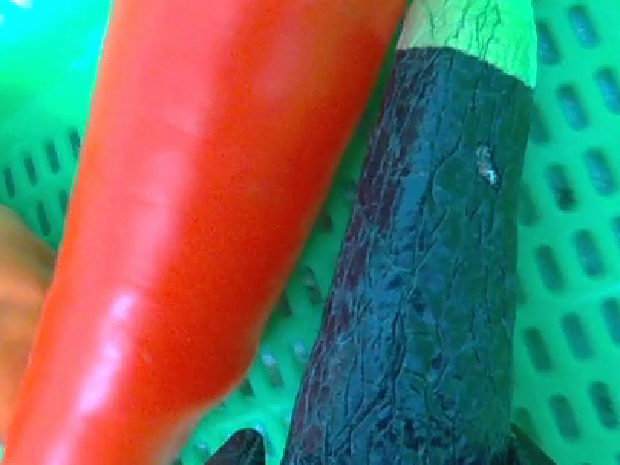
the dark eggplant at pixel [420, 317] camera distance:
3 inches
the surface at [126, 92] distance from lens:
3 inches
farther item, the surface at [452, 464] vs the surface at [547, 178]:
the surface at [547, 178]
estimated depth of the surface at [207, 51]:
3 inches
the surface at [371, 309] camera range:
3 inches
